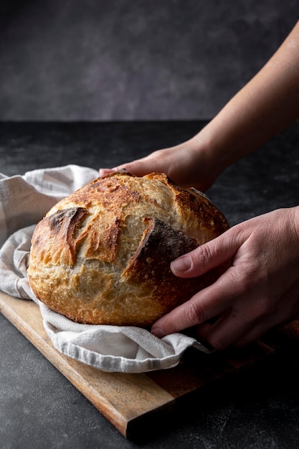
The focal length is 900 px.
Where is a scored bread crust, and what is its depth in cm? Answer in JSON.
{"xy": [121, 249], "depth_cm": 88.1}
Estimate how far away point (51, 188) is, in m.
1.15
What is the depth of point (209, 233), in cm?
92.2
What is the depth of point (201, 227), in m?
0.92
